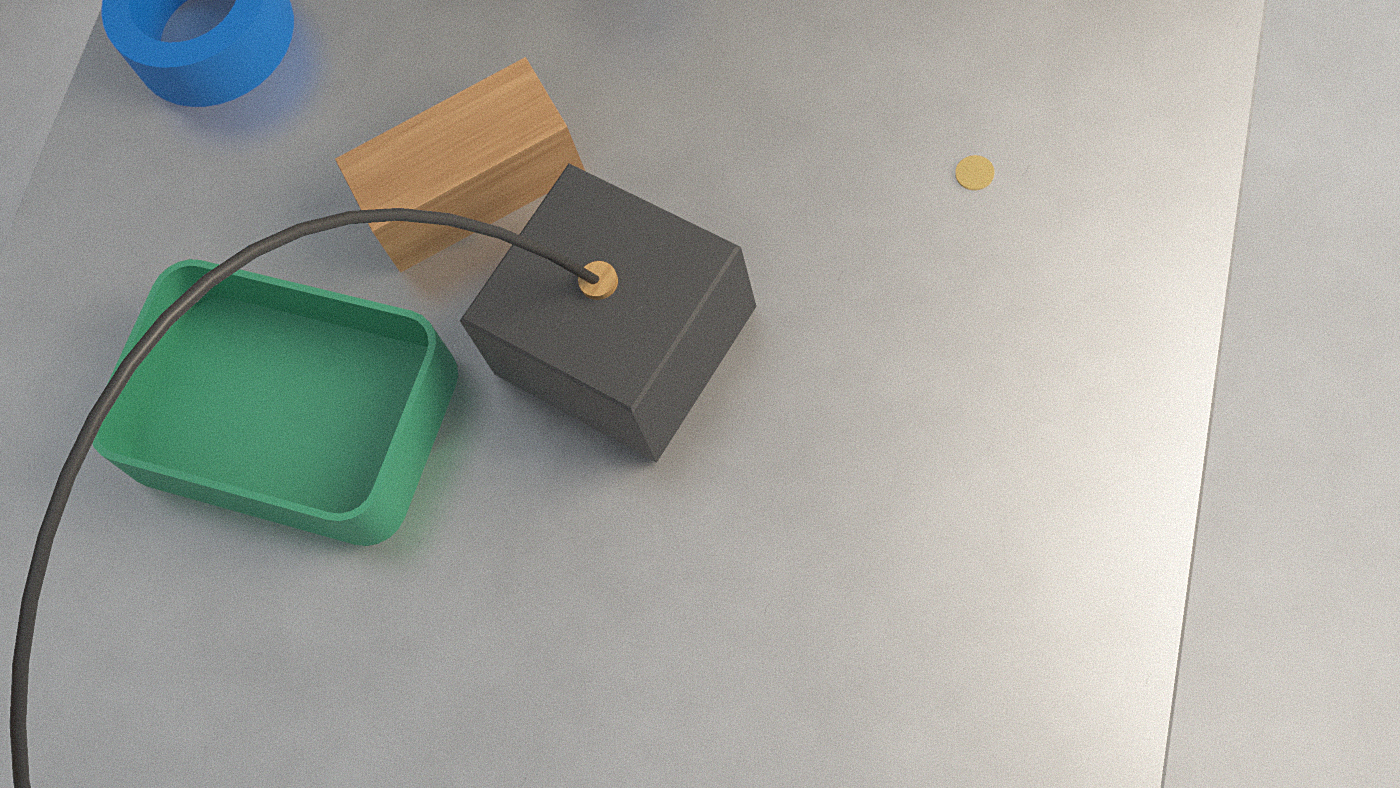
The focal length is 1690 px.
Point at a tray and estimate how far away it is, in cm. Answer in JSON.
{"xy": [283, 403], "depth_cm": 103.6}
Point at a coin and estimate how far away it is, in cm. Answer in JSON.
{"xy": [974, 172], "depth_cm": 103.0}
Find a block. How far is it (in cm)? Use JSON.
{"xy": [462, 161], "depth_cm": 102.1}
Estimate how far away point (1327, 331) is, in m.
1.727
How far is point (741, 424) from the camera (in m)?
0.991
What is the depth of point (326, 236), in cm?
108.1
